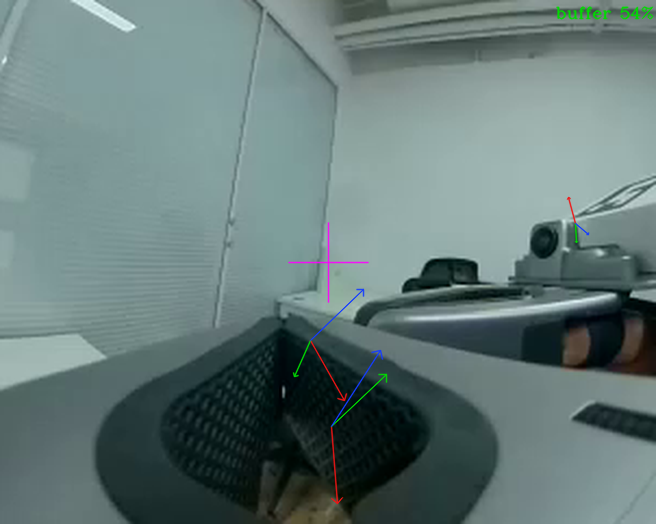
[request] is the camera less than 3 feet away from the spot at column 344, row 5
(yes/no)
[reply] No
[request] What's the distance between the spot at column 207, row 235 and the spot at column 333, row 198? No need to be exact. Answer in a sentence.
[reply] A straight line from the spot at column 207, row 235 to the spot at column 333, row 198 would be 4 feet long.
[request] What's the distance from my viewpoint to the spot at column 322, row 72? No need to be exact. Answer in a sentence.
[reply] The spot at column 322, row 72 lies at roughly 7 feet from the camera.
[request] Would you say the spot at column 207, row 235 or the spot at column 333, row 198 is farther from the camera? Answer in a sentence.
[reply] Between the spot at column 333, row 198 and the spot at column 207, row 235, the one that lies farther from the camera is the spot at column 333, row 198.
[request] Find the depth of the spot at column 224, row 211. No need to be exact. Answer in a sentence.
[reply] The spot at column 224, row 211 sits 5 feet from the camera.
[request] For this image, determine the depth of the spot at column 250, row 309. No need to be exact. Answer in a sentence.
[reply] Looking through the camera, the spot at column 250, row 309 is about 6 feet away.
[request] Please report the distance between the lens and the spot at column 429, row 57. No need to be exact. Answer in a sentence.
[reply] In this image, the depth of the spot at column 429, row 57 is roughly 7 feet.
